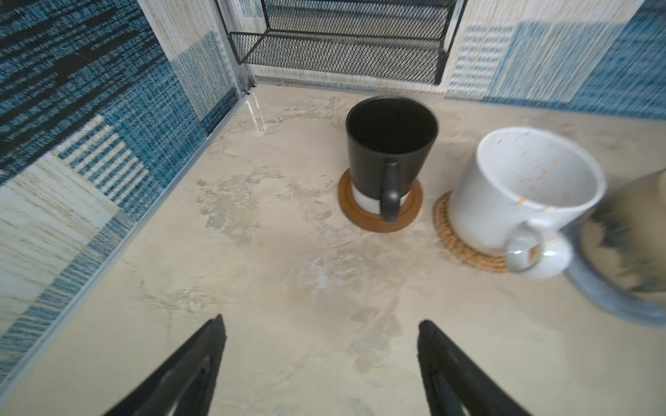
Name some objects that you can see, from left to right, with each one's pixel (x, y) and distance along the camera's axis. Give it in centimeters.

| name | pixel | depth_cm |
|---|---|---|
| brown round coaster | [409, 210] | 28.9 |
| brown round coaster | [467, 255] | 25.6 |
| white mug | [519, 186] | 25.2 |

